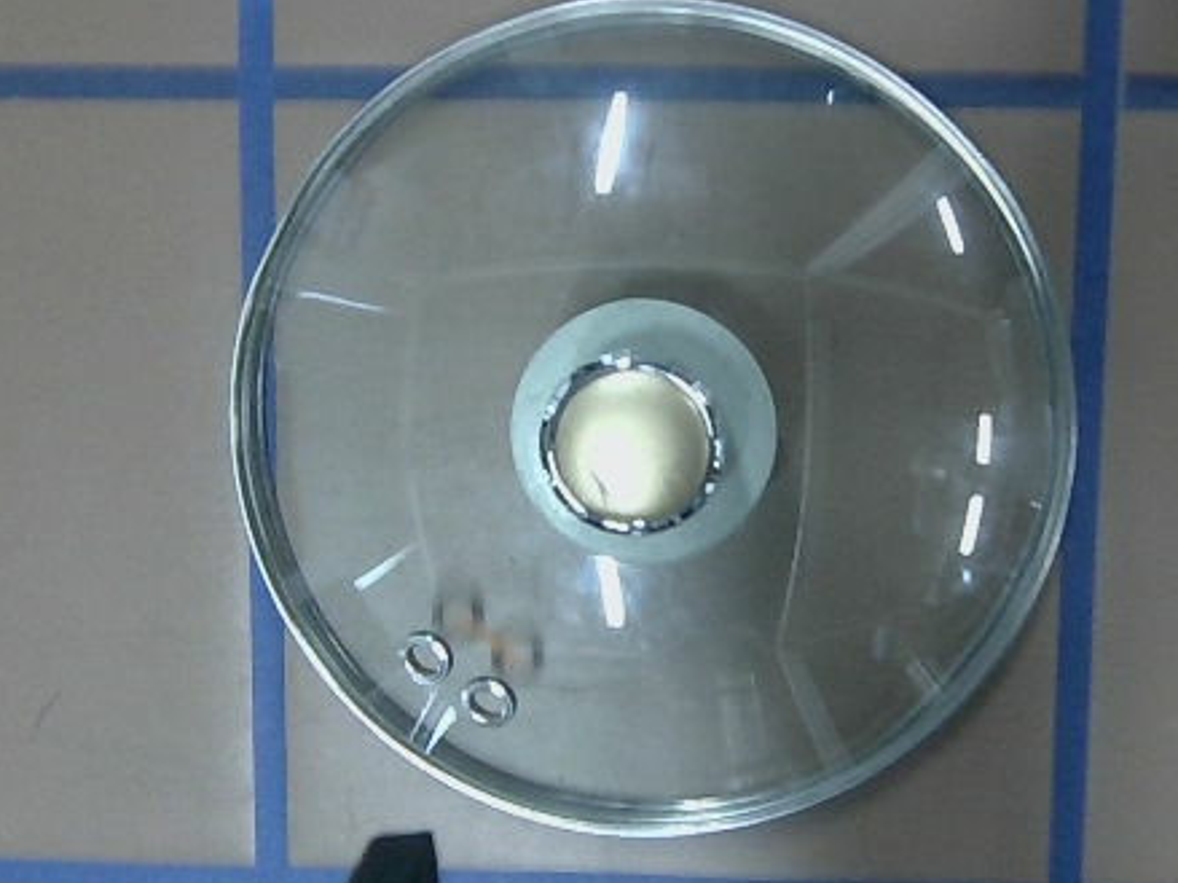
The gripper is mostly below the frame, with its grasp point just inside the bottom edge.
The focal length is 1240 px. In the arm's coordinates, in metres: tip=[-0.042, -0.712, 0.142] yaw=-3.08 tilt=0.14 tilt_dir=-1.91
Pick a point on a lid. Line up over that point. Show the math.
Lid: pixel (733, 674)
Spot straight below the gripper: (725, 627)
Error right in the picture: about 0.002 m
Error up in the picture: about -0.014 m
Picture right, in the arm's axes = (cos(yaw), sin(yaw)) = (cos(-3.08), sin(-3.08)) = (-0.998, -0.062)
Picture up, in the arm's axes = (-sin(yaw), cos(yaw)) = (0.062, -0.998)
Move = error right * picture right + error up * picture up = 0.002 * (-0.998, -0.062) + (-0.014) * (0.062, -0.998) = (-0.003, 0.014) m
Goal = tip + move = (-0.042, -0.712) + (-0.003, 0.014) = (-0.045, -0.698) m
Length of the move = sqrt((-0.003)^2 + 0.014^2) = 0.014 m
Lined up to begin with (within 0.02 m)? 0.014 < 0.02, so yes
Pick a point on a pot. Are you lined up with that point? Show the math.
Pot: pixel (385, 242)
Spot straight below the gripper: (725, 627)
Error right in the picture: about -0.091 m
Error up in the picture: about 0.109 m
Picture right, in the arm's axes = (cos(yaw), sin(yaw)) = (cos(-3.08), sin(-3.08)) = (-0.998, -0.062)
Picture up, in the arm's axes = (-sin(yaw), cos(yaw)) = (0.062, -0.998)
Move = error right * picture right + error up * picture up = -0.091 * (-0.998, -0.062) + 0.109 * (0.062, -0.998) = (0.098, -0.103) m
Goal = tip + move = (-0.042, -0.712) + (0.098, -0.103) = (0.056, -0.815) m
Length of the move = sqrt(0.098^2 + (-0.103)^2) = 0.142 m
Lined up (within 0.02 m)? 0.142 >= 0.02, so no
